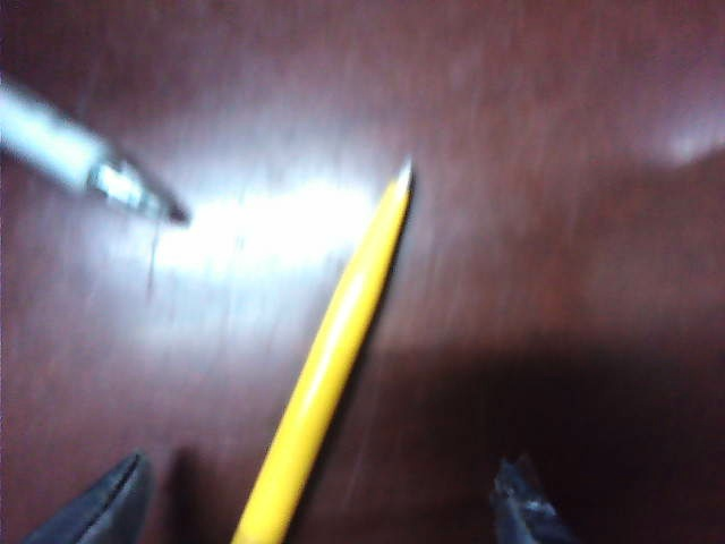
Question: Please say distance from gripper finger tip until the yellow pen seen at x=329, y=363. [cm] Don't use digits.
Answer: two centimetres

